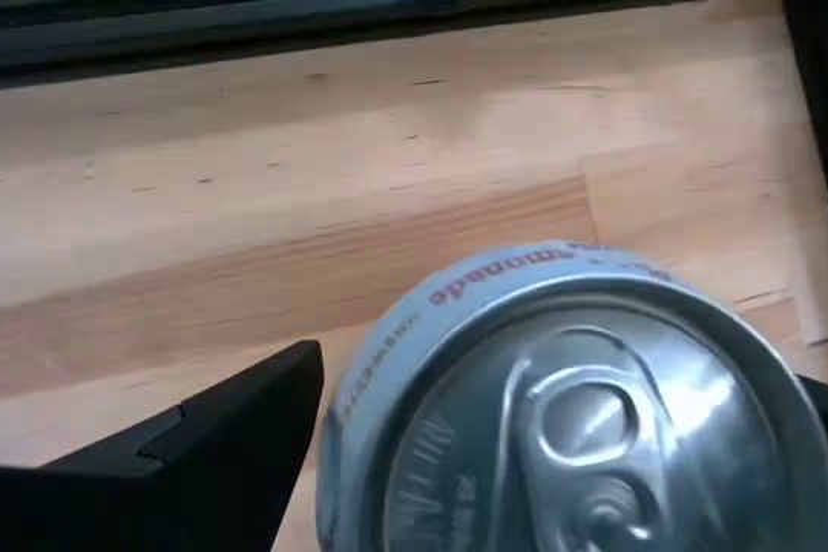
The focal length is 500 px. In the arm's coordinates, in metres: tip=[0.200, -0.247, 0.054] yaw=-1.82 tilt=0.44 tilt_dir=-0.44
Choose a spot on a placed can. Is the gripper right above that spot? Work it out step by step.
Placed can: at (571, 414)
Going straight down, the gripper lands at: (521, 360)
Error right in the picture ≈ -0.005 m, after correcting for the viewing angle (in raw pixels, the point is right of the landing spot)
Error up in the picture ≈ -0.001 m
Picture right, in the arm's axes = (cos(yaw), sin(yaw)) = (cos(-1.82), sin(-1.82)) = (-0.247, -0.969)
Picture up, in the arm's axes = (-sin(yaw), cos(yaw)) = (0.969, -0.247)
Move = error right × picture right + error up × picture up = -0.005 × (-0.247, -0.969) + (-0.001) × (0.969, -0.247) = (0.000, 0.005) m
Target = tip + move = (0.200, -0.247) + (0.000, 0.005) = (0.200, -0.242) m
Length of the move = √(0.000² + 0.005²) = 0.005 m
Lined up (within 0.02 m)? 0.005 < 0.02, so yes
